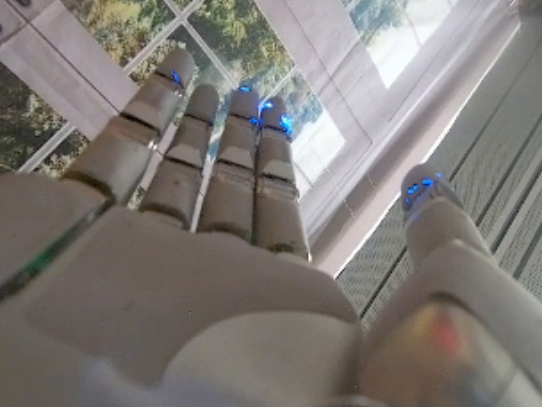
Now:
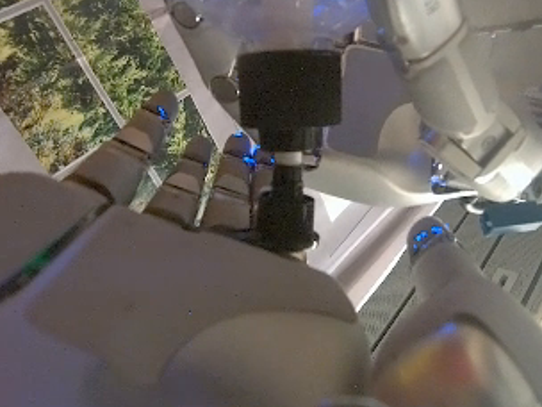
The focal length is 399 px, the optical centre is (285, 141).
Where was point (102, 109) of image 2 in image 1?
out of view
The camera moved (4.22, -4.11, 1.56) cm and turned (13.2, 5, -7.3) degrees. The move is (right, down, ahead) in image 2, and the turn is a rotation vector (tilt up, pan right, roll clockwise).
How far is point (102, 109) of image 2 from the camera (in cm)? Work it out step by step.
Match in image 1: out of view, so can't triangulate
Depth ≈ 58.1 cm
